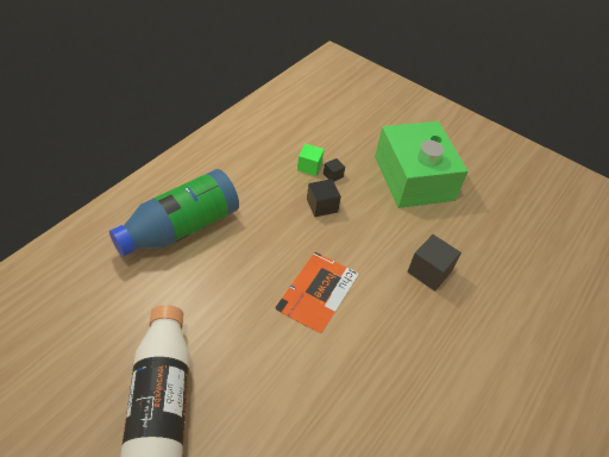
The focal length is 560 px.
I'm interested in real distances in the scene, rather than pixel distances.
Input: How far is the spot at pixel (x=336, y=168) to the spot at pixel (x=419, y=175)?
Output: 10.2 cm
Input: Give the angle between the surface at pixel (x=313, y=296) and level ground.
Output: 0°
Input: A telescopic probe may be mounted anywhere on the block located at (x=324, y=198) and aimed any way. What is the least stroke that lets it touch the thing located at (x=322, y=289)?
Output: 5.1 cm
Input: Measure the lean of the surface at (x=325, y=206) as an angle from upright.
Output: 0°
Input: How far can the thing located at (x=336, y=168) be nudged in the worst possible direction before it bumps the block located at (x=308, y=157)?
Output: 0.7 cm
